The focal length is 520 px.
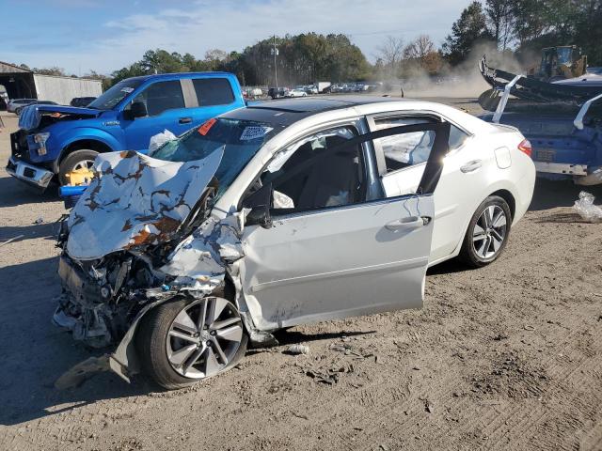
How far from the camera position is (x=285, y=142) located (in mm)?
3750

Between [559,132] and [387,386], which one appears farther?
[559,132]

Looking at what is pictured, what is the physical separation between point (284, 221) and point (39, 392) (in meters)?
1.97

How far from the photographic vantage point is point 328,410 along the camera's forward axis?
10.4 feet

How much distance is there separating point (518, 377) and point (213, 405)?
1998mm

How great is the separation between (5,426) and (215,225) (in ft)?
5.64

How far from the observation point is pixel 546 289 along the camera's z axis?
479 centimetres

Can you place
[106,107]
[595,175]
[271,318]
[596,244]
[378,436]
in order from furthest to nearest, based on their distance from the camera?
[106,107] > [595,175] > [596,244] > [271,318] > [378,436]

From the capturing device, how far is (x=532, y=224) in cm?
685

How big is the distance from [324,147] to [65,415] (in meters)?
2.58

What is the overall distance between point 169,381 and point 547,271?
12.7ft

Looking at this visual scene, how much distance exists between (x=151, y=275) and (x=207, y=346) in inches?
23.5

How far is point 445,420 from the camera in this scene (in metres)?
3.04

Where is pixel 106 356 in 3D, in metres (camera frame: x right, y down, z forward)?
(-1.18, 0.80, 3.16)

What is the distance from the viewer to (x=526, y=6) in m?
61.4

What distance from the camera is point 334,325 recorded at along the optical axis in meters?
4.22

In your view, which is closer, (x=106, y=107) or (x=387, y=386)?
(x=387, y=386)

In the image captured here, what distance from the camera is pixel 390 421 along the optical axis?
3.05 metres

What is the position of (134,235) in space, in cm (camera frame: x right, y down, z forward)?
(-105, 6, 329)

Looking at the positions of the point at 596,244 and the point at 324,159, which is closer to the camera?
the point at 324,159

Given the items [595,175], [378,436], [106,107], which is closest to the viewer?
[378,436]

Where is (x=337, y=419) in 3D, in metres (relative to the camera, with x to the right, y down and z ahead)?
(0.21, 1.15, 3.08)

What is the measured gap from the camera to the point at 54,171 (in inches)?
336
